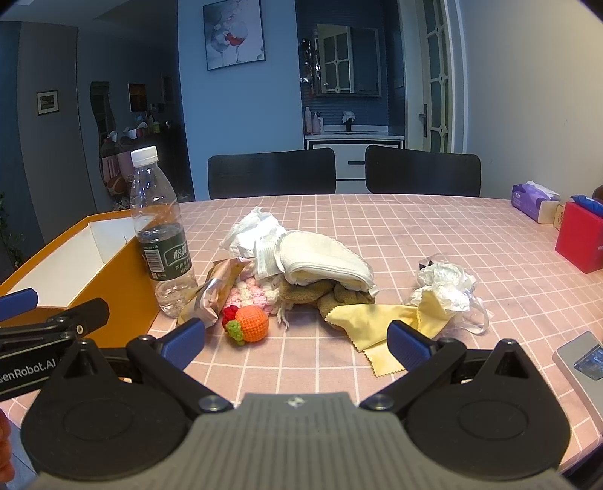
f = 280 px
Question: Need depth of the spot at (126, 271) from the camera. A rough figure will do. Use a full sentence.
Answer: The spot at (126, 271) has a depth from the camera of 29 cm.

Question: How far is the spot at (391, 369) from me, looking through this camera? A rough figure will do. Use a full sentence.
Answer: The range from the camera to the spot at (391, 369) is 26 cm.

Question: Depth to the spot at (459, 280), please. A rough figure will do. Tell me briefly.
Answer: The spot at (459, 280) is at a depth of 30 cm.

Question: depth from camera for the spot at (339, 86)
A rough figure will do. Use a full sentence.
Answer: The photo places the spot at (339, 86) at a depth of 218 cm.

